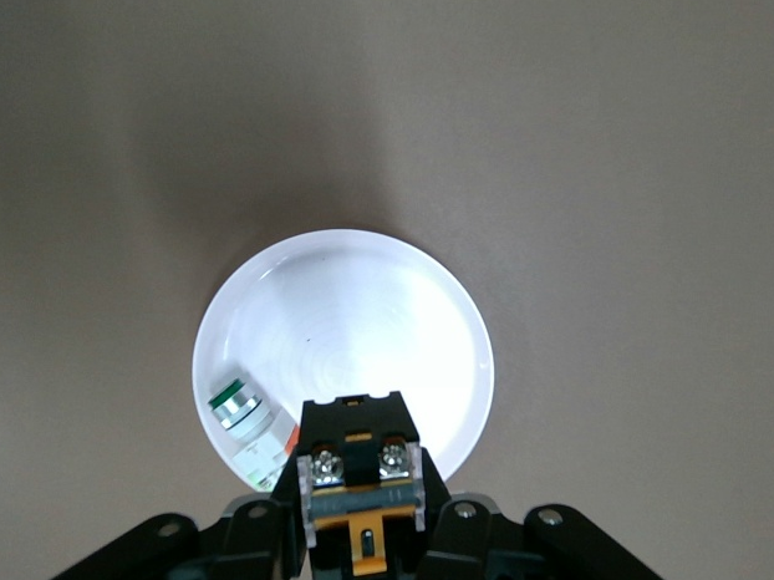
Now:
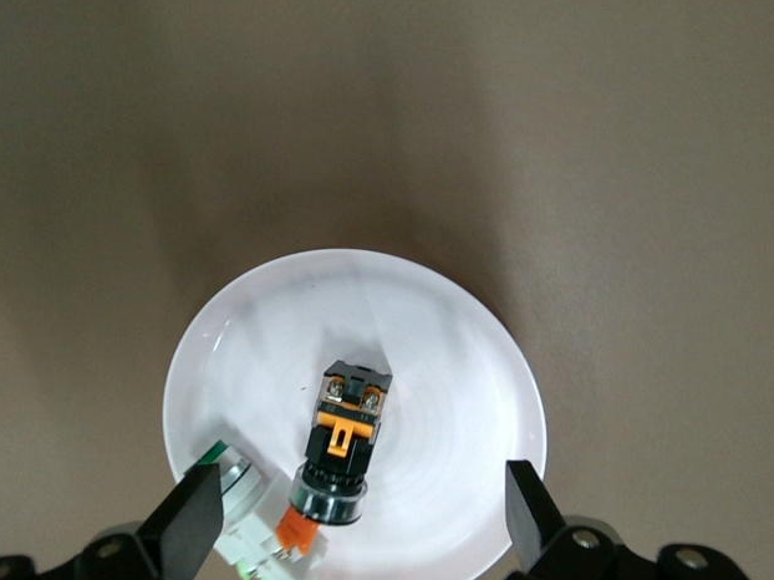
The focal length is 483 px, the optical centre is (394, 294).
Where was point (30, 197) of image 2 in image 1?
[83, 170]
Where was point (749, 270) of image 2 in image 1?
[632, 265]
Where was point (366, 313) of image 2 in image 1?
[363, 281]
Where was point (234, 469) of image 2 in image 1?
[250, 402]
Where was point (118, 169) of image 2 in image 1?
[166, 154]
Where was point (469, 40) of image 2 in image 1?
[454, 87]
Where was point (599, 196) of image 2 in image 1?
[536, 206]
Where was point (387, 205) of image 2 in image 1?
[385, 201]
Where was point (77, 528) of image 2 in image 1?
[91, 461]
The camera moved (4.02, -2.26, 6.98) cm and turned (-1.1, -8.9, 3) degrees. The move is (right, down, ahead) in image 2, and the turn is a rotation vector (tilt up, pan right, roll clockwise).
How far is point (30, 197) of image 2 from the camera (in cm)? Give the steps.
Same point in image 1: (83, 170)
Lens distortion: small
Corrected for the turn = (83, 170) rotated by (1.1, 8.9, -3) degrees = (173, 184)
Disparity in x = 173 - 30 = 143 px
Pixels from centre = 173 - 394 = -221 px
Depth = (focal length * move right - pixels from centre * move ahead) / disparity = (483 * 4.02 - (-221) * 6.98) / 143 = (1941.66 - (-1542.58)) / 143 = 3484.24 / 143 = 24.4 cm
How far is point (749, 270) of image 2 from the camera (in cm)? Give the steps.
Same point in image 1: (632, 265)
Lens distortion: small
Corrected for the turn = (632, 265) rotated by (1.1, 8.9, -3) degrees = (732, 237)
Disparity in y = 237 - 270 = -33 px
Pixels from centre = 237 - 294 = -57 px
Depth = (focal length * move down - pixels from centre * move ahead) / disparity = (483 * (-2.26) - (-57) * 6.98) / (-33) = (-1091.58 - (-397.86)) / (-33) = -693.72 / (-33) = 21.0 cm
